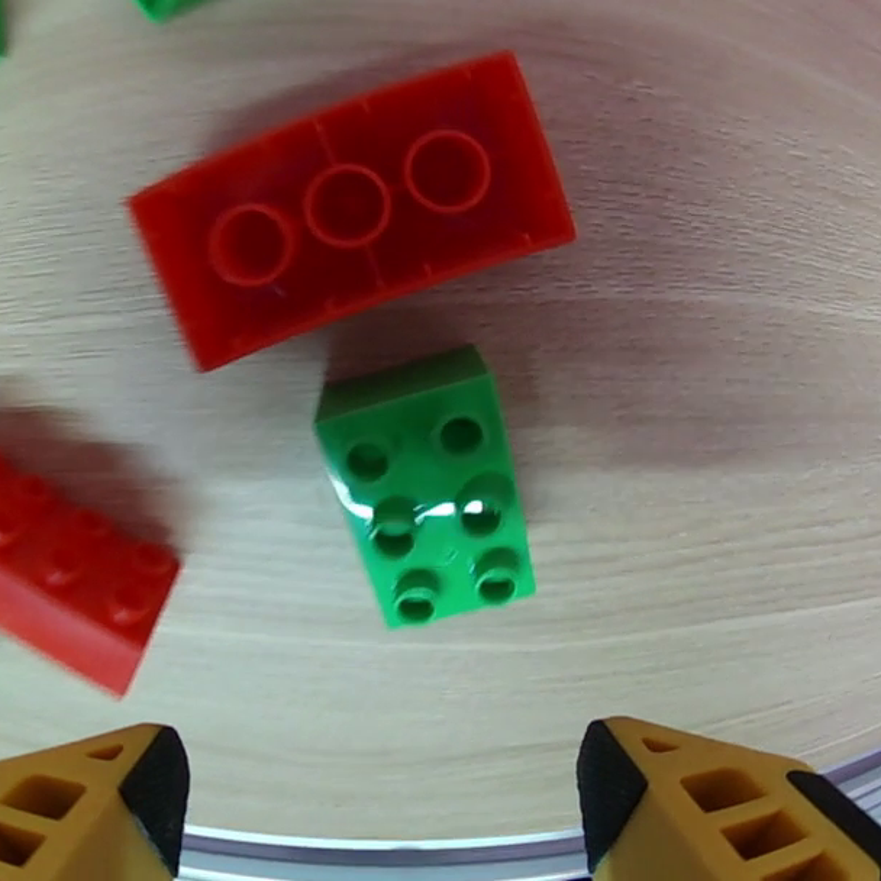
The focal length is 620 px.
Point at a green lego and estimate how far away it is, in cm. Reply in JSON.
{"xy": [426, 500], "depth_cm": 10.5}
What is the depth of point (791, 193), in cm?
9.9
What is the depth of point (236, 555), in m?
0.14
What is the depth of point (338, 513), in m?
0.13
